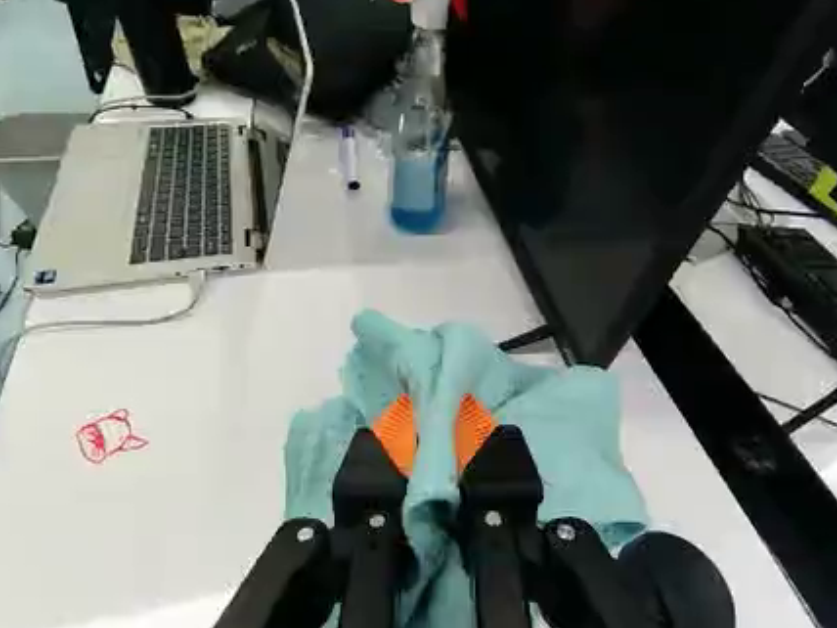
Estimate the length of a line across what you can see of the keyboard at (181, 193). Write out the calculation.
Real span ≈ 10.4 cm
Edges: (139, 193), (229, 193)
Span in the image = 229 - 139 = 90 px
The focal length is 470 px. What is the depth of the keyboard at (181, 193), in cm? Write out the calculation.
Depth = focal length × real span / span in the image = 470 × 10.4 / 90 = 54.3 cm
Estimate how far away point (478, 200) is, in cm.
63.7
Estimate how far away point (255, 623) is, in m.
0.101
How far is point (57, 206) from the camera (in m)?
0.526
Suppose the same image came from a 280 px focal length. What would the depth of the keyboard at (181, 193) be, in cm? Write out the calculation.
Depth = focal length × real span / span in the image = 280 × 10.4 / 90 = 32.4 cm
